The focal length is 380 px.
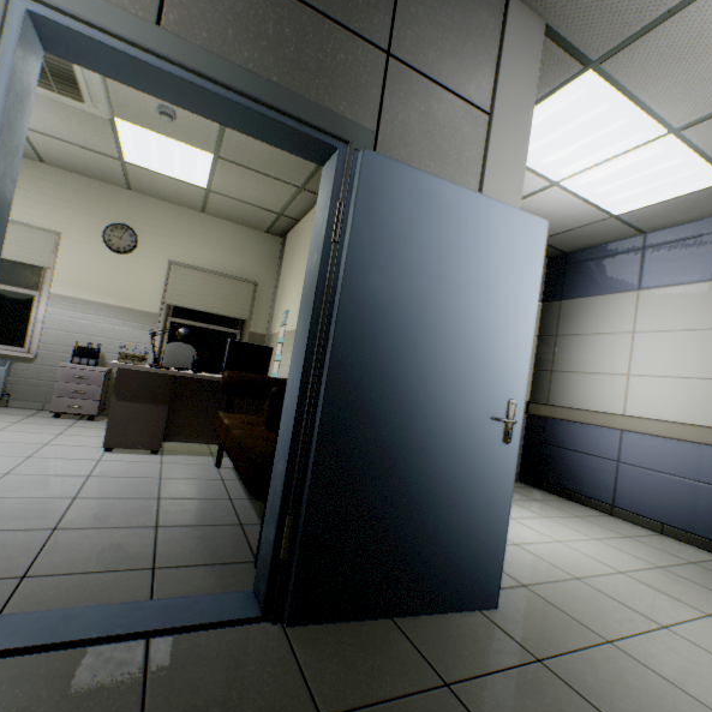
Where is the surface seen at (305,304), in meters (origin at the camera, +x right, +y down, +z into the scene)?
(-0.23, -0.24, 1.78)

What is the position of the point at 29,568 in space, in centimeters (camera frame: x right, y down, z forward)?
(-146, 95, 172)

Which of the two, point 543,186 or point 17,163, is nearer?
point 17,163

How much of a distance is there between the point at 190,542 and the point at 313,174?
3.87 m

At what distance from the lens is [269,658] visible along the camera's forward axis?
55.1 inches

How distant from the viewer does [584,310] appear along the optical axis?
5.01 m

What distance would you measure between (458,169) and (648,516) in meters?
4.15

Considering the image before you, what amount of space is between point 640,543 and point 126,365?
5071mm

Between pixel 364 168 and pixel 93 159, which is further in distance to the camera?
pixel 93 159

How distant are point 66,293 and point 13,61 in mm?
5082

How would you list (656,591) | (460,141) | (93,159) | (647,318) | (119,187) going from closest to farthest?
1. (460,141)
2. (656,591)
3. (647,318)
4. (93,159)
5. (119,187)

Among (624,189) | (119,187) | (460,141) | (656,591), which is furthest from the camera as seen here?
(119,187)

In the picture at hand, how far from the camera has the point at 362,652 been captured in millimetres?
1500

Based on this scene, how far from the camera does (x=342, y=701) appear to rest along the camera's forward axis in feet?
4.12

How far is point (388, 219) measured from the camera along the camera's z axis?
171 centimetres

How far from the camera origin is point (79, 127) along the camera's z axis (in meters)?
4.22

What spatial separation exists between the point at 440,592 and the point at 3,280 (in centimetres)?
655

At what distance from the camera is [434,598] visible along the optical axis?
1782mm

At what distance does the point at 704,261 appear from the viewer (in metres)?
3.93

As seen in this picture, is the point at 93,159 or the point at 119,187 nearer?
the point at 93,159

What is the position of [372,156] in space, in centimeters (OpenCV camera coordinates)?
(7, -87, 168)

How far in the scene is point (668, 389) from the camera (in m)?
4.01

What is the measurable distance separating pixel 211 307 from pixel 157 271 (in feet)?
3.00
